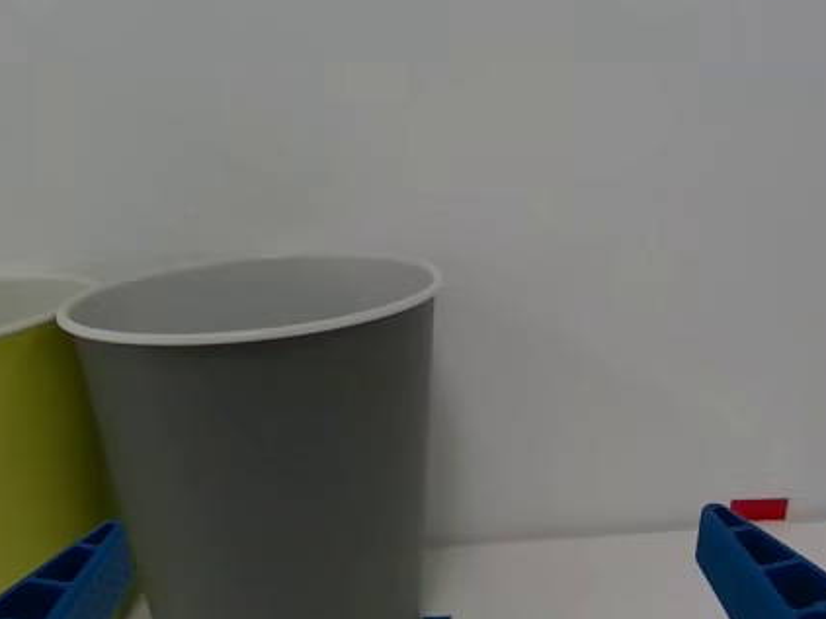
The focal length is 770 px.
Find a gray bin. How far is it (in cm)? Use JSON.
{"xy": [282, 506], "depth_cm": 37.0}
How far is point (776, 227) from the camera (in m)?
0.519
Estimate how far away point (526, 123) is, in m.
0.500
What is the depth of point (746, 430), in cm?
56.3
